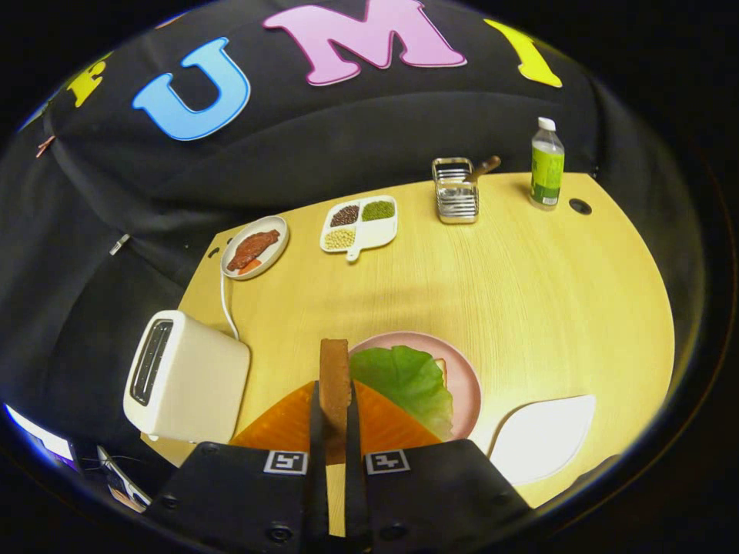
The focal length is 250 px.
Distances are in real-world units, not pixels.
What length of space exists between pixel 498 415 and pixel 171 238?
1.115 metres

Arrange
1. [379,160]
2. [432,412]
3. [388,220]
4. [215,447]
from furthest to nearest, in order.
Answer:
[379,160]
[388,220]
[432,412]
[215,447]

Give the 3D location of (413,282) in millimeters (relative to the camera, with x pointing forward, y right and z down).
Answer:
(395, 70, 10)

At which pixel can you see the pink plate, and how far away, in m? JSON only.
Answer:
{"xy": [466, 369], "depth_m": 0.269}

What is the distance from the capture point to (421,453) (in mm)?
65

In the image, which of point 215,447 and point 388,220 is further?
point 388,220

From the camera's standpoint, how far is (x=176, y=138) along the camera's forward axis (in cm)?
41.6

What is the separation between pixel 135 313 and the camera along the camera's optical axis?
2.021 ft

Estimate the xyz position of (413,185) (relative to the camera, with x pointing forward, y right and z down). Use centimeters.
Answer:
(55.6, 10.9, -24.6)

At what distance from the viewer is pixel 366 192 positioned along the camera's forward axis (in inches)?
24.02

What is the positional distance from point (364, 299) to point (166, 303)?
872 millimetres

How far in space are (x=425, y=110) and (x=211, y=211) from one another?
711mm

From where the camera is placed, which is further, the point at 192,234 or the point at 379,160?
the point at 192,234

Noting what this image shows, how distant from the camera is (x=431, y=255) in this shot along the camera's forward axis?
0.417 metres

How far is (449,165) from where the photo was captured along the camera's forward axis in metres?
0.431

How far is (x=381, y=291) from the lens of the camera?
0.404m

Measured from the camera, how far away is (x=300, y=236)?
22.62 inches

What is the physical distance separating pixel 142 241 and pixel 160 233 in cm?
9.7
